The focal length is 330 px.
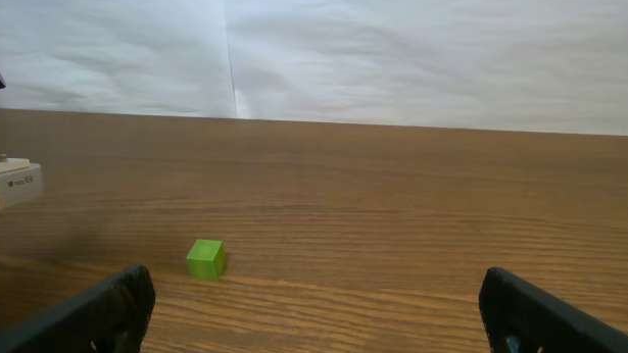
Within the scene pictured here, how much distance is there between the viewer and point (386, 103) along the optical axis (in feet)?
1.983

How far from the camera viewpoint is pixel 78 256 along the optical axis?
343 millimetres

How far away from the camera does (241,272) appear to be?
324 mm

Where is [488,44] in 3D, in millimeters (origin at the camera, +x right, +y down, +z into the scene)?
(281, -213, 534)

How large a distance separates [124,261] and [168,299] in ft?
0.254

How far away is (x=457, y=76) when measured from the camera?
22.22 inches

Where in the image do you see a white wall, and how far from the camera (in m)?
(398, 56), 0.560 m

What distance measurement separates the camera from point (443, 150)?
1.772ft

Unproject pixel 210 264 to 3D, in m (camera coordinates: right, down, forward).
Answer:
(-0.095, 0.082, 0.307)

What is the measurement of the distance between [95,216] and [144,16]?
0.371 m

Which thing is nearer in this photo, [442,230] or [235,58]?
[442,230]

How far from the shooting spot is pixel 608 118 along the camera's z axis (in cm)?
57.3

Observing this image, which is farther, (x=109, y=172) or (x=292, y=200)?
(x=109, y=172)

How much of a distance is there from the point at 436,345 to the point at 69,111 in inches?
30.63

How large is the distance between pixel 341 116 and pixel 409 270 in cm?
36.8

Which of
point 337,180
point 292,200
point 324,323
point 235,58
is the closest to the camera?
point 324,323

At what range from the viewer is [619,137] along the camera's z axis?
57.8 centimetres

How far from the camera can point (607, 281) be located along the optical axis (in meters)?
0.313
